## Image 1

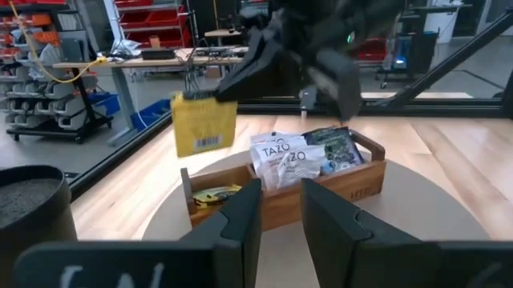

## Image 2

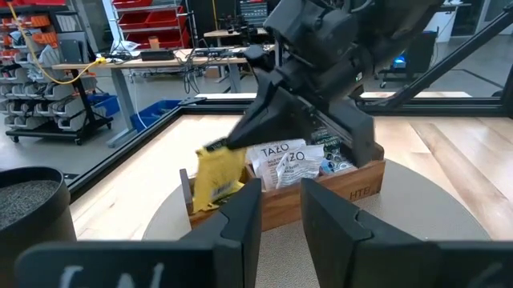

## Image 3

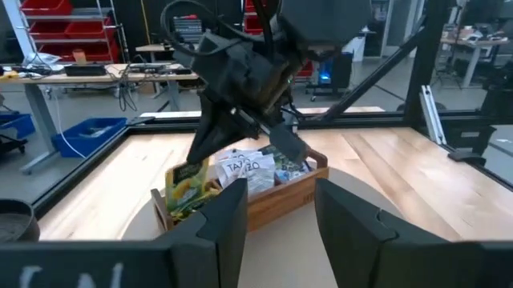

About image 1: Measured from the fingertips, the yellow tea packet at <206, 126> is 6 inches away.
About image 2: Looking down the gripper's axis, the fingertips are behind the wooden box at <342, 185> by 7 inches.
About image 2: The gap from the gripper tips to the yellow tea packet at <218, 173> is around 6 inches.
